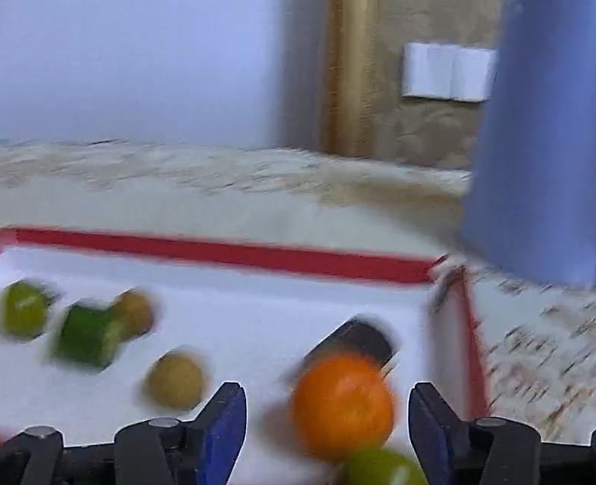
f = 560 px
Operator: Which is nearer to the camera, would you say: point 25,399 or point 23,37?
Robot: point 25,399
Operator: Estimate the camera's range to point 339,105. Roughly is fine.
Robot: approx. 90 cm
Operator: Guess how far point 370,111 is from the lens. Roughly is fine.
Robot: approx. 91 cm
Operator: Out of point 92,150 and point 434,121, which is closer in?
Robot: point 92,150
